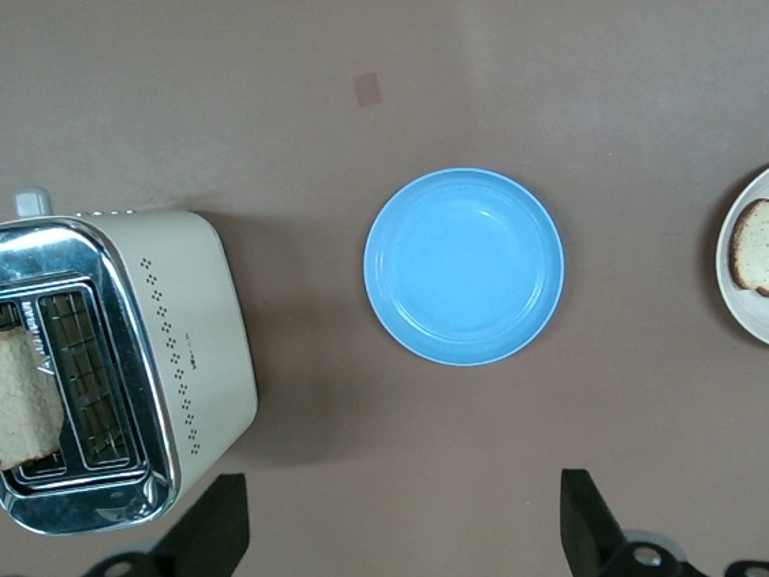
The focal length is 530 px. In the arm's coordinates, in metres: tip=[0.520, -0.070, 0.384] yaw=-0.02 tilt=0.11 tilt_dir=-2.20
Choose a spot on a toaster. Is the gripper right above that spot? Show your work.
Toaster: at (123, 297)
Where the gripper would land: (456, 274)
Error right in the picture ≈ -0.238 m
Error up in the picture ≈ 0.015 m, after correcting for the viewing angle (in raw pixels, the point is below the landing spot)
Picture right, in the arm's axes = (cos(yaw), sin(yaw)) = (cos(-0.02), sin(-0.02)) = (1.000, -0.020)
Picture up, in the arm's axes = (-sin(yaw), cos(yaw)) = (0.020, 1.000)
Move = error right × picture right + error up × picture up = -0.238 × (1.000, -0.020) + 0.015 × (0.020, 1.000) = (-0.238, 0.020) m
New position = tip + move = (0.520, -0.070) + (-0.238, 0.020) = (0.282, -0.050) m
Length of the move = √((-0.238)² + 0.020²) = 0.239 m
Lined up (within 0.02 m)? 0.239 ≥ 0.02, so no
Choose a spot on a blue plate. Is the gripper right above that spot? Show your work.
Blue plate: at (462, 252)
Where the gripper would land: (456, 274)
Error right in the picture ≈ 0.007 m
Error up in the picture ≈ 0.023 m
Picture right, in the arm's axes = (cos(yaw), sin(yaw)) = (cos(-0.02), sin(-0.02)) = (1.000, -0.020)
Picture up, in the arm's axes = (-sin(yaw), cos(yaw)) = (0.020, 1.000)
Move = error right × picture right + error up × picture up = 0.007 × (1.000, -0.020) + 0.023 × (0.020, 1.000) = (0.007, 0.023) m
New position = tip + move = (0.520, -0.070) + (0.007, 0.023) = (0.527, -0.047) m
Length of the move = √(0.007² + 0.023²) = 0.024 m
Lined up (within 0.02 m)? 0.024 ≥ 0.02, so no
